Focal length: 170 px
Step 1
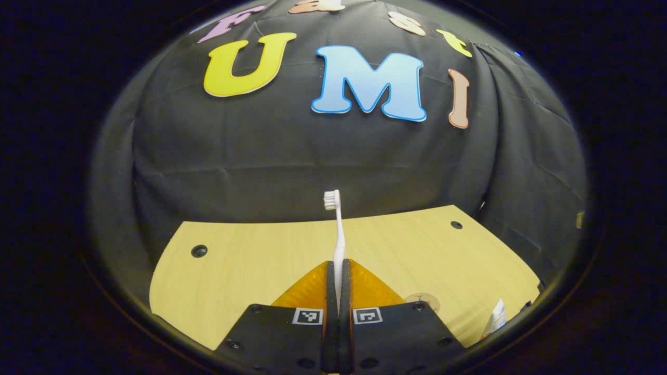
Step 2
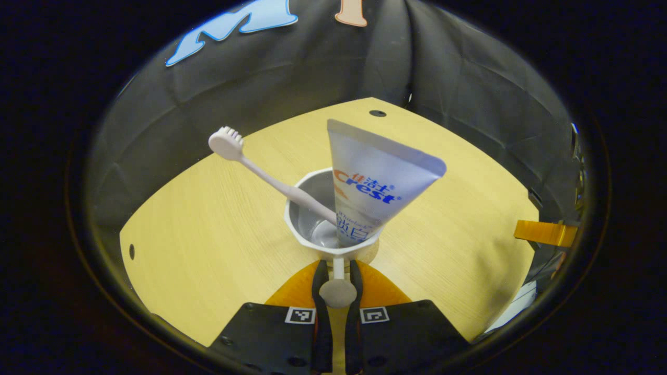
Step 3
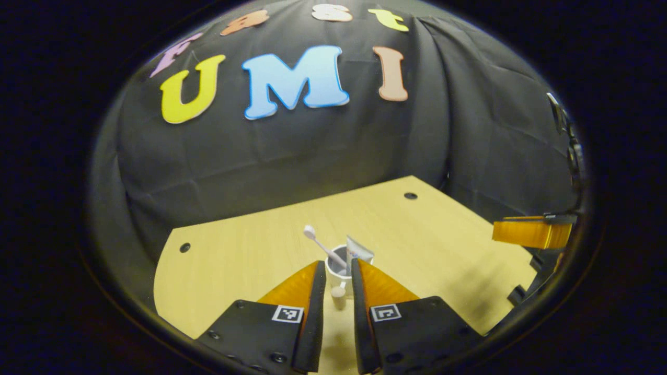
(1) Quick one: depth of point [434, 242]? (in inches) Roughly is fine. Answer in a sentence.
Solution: It's roughly 15 in from the lens.
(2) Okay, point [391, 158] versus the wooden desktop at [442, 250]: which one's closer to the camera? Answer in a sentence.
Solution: The closer one is the wooden desktop at [442, 250].
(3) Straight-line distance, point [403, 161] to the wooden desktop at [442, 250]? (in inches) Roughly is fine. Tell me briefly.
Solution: Approximately 21 in.
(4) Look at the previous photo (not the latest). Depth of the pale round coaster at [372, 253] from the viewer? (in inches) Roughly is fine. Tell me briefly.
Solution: 8 in.
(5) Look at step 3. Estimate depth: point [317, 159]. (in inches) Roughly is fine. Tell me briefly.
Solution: Maybe 25 in.
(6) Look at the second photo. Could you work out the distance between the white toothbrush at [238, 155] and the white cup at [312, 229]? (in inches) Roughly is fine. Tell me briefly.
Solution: roughly 5 in
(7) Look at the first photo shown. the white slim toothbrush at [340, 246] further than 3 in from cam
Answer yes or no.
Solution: yes
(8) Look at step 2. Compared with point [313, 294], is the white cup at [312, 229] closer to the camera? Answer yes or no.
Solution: no
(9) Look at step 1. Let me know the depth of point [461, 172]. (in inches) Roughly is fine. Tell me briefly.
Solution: 25 in or so.
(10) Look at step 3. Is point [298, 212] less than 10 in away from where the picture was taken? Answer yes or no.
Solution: no
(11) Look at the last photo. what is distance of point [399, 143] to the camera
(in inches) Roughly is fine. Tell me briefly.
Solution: Maybe 28 in.
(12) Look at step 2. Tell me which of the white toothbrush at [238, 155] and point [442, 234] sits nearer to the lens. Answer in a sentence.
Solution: The closer one is the white toothbrush at [238, 155].
